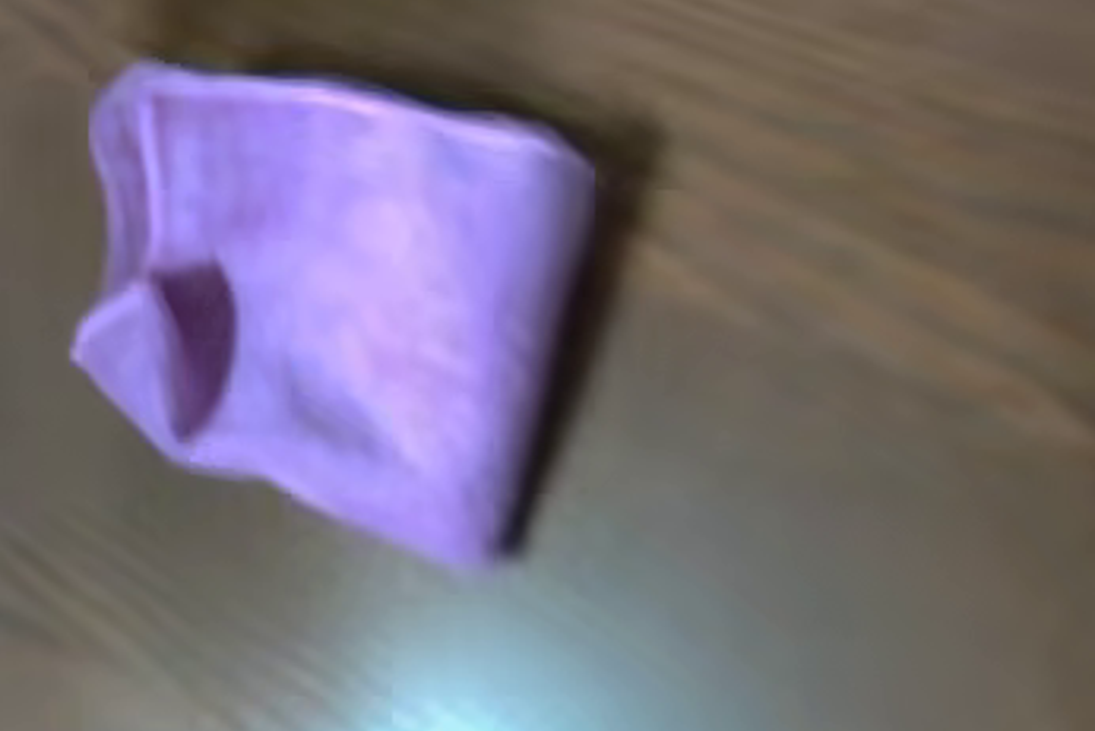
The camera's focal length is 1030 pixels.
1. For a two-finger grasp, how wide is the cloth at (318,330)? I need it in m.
~0.110 m.
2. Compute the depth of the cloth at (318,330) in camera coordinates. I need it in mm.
~304 mm.
